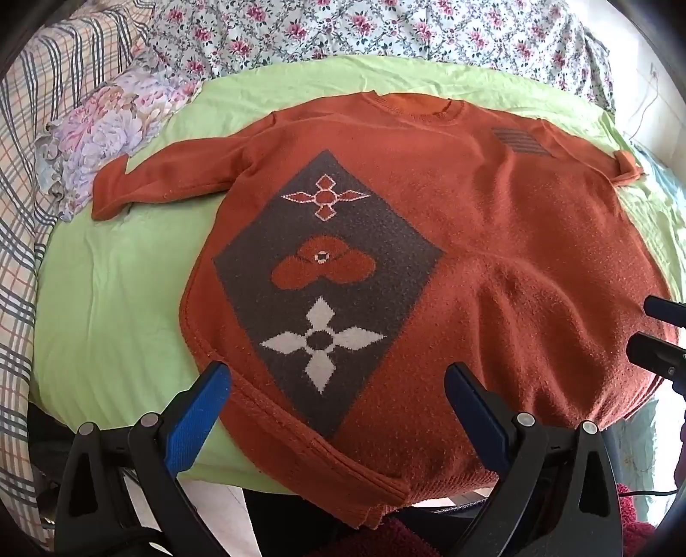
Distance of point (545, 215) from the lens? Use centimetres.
approx. 19.8 cm
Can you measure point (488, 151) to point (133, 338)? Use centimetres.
approx. 43.6 cm
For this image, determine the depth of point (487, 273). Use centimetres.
approx. 16.5 cm
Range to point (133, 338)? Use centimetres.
approx. 16.7 cm
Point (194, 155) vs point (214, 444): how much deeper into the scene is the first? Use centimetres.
approx. 13.8 cm
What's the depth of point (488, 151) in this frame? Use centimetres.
approx. 27.0 cm
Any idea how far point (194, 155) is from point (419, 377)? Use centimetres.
approx. 34.8 cm
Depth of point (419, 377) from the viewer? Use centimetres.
approx. 13.8 cm
